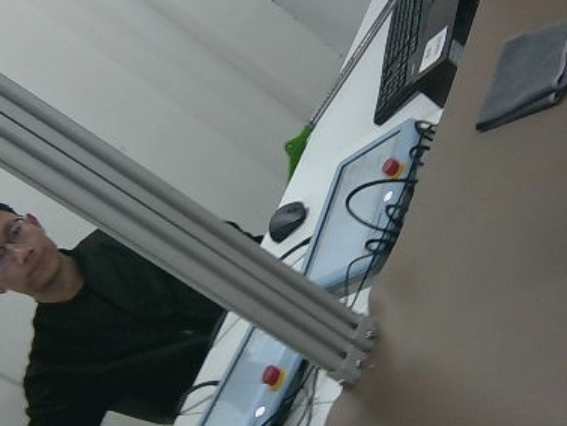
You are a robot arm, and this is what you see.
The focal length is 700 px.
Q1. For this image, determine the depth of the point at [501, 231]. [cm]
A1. approximately 64.3 cm

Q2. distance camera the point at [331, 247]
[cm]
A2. approximately 111.8 cm

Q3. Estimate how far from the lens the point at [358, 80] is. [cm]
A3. approximately 159.8 cm

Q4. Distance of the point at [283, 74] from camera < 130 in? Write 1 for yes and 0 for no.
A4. 1

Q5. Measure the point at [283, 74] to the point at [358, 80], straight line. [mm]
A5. approximately 1160 mm

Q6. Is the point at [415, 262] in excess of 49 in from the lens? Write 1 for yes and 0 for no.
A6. 0

